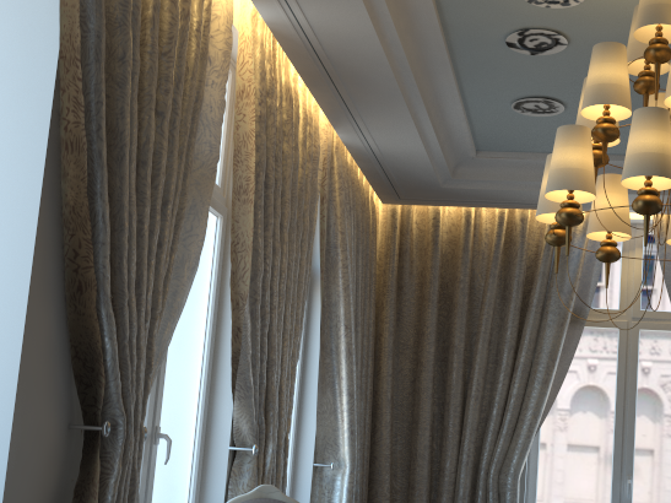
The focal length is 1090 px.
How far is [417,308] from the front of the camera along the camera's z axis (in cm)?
1094

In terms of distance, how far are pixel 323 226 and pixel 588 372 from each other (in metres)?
9.01

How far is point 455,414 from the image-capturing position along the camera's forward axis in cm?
1037

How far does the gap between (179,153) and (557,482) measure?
12.4 metres

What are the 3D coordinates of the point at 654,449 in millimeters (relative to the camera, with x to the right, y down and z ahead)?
(4966, 3079, 16463)

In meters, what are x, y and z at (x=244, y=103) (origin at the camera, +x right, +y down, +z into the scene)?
(-0.56, -0.92, 6.98)

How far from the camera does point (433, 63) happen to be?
7843mm

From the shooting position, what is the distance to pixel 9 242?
15.3 ft

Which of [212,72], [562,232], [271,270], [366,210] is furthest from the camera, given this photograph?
[366,210]

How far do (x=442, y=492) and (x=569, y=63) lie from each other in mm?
4455

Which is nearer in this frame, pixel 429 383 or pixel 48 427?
pixel 48 427

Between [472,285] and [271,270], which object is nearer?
[271,270]

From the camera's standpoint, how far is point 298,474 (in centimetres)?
948

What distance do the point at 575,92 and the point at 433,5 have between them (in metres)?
1.82

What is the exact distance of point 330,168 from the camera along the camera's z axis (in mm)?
9294

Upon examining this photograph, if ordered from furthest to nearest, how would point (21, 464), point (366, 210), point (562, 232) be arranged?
point (366, 210), point (562, 232), point (21, 464)

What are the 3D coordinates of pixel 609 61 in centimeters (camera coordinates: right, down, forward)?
(138, -96, 548)

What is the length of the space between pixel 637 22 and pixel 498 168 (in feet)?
14.7

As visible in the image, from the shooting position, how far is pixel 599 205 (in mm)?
6122

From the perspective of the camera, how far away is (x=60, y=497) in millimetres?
4901

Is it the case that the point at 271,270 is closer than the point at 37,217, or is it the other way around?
the point at 37,217

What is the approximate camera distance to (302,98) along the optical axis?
832 centimetres

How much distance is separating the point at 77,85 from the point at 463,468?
6.52 m
